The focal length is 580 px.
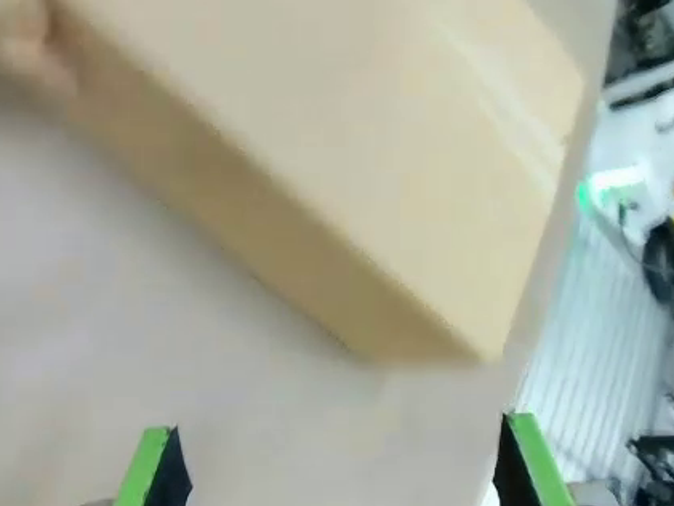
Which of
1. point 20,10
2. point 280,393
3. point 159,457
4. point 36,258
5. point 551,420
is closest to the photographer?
point 159,457

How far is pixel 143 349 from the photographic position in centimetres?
30.0

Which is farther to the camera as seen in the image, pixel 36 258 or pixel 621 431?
pixel 621 431

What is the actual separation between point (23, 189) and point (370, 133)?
0.184 meters

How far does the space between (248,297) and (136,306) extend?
0.068 m

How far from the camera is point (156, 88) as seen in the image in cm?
23.1

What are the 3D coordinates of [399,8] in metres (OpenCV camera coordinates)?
(0.036, -0.137, 0.307)

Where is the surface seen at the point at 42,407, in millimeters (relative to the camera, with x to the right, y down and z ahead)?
(-150, 80, 264)

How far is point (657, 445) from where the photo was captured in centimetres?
61.1

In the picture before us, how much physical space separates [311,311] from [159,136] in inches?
5.66

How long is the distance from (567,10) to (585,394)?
50.9 cm

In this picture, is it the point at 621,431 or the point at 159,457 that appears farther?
the point at 621,431

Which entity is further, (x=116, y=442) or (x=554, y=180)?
(x=554, y=180)

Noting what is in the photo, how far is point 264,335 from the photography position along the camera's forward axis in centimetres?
34.1

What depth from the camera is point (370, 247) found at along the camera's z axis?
26.9 cm

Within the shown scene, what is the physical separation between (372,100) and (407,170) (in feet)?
0.129

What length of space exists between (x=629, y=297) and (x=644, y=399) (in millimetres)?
173

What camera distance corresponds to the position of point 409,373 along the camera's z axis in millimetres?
396

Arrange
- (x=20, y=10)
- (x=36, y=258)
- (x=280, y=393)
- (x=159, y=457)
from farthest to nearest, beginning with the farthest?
(x=280, y=393) → (x=36, y=258) → (x=20, y=10) → (x=159, y=457)

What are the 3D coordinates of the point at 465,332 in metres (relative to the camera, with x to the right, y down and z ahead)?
(0.068, 0.041, 0.299)

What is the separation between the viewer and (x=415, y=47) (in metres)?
0.308

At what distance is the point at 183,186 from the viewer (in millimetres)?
295

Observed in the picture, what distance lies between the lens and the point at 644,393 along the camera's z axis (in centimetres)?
85.2
